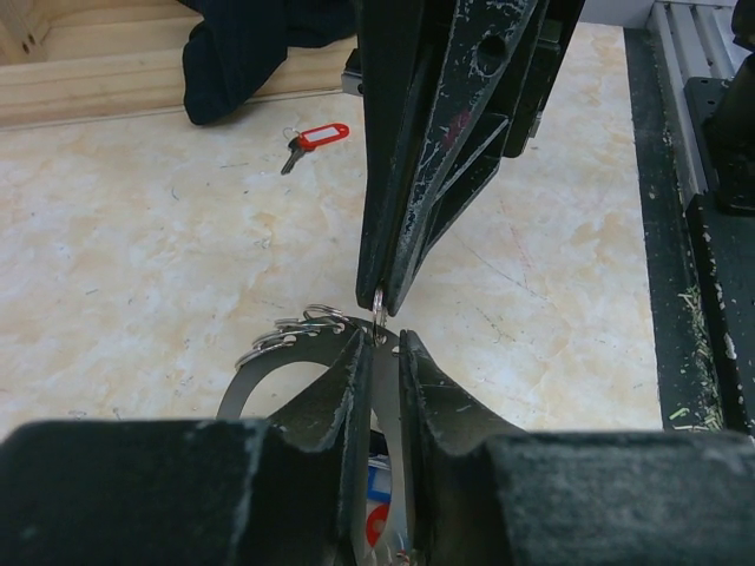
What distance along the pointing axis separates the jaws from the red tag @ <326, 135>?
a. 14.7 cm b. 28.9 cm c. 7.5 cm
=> b
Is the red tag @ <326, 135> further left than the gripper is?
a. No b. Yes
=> b
